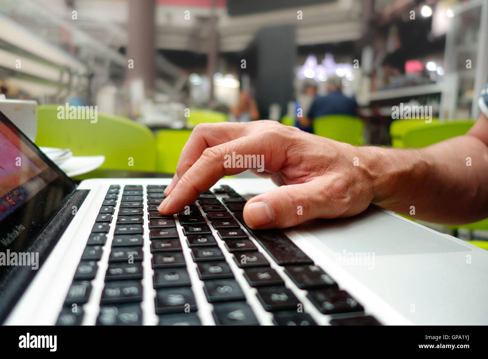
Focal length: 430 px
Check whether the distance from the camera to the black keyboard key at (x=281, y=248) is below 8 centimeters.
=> No.
